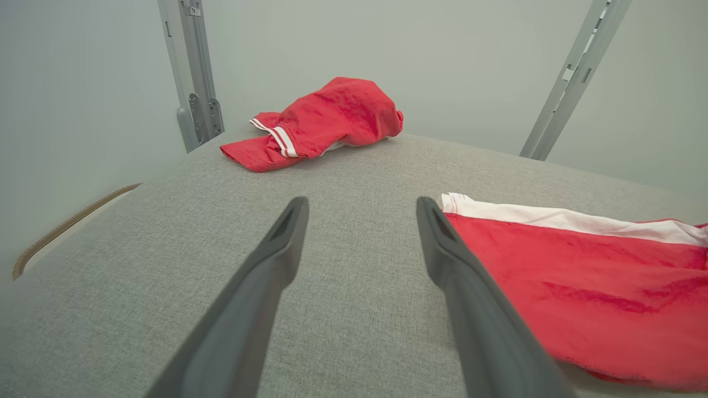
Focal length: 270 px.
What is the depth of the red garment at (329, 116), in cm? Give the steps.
Physical size ≈ 24.0 cm
Edge pixels: (221, 146), (391, 100)
Apparent size = √((391 - 221)² + (146 - 100)²) = 176 px
Distance from the camera = focal length · physical size / apparent size = 270 · 24.0 / 176 = 36.8 cm
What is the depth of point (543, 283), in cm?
21.6
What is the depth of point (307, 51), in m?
0.730
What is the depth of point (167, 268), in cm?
21.8
